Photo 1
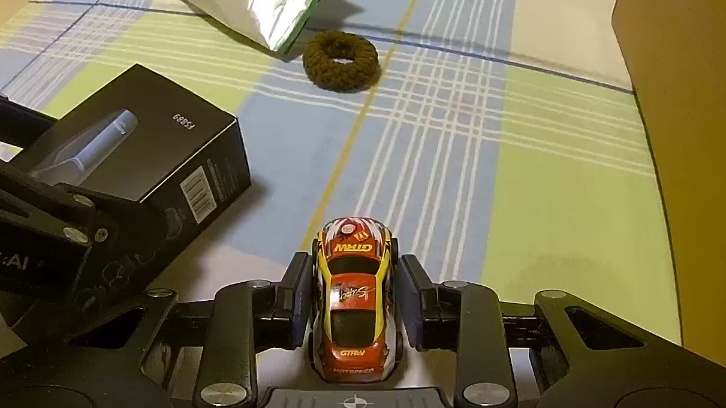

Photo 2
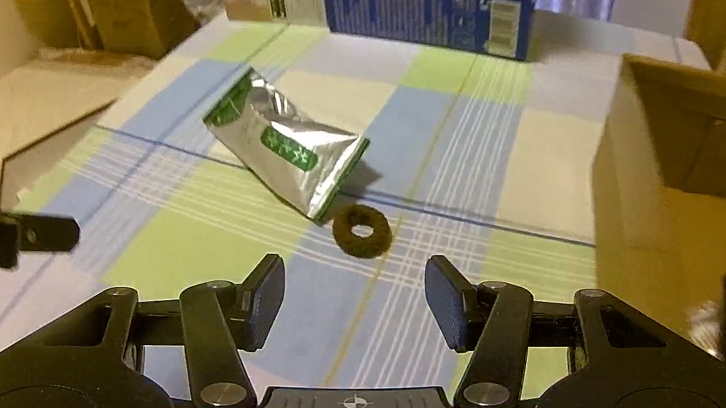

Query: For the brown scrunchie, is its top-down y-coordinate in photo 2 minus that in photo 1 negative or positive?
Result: positive
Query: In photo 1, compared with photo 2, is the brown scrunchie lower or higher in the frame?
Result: higher
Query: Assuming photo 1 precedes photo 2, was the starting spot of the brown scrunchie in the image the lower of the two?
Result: no
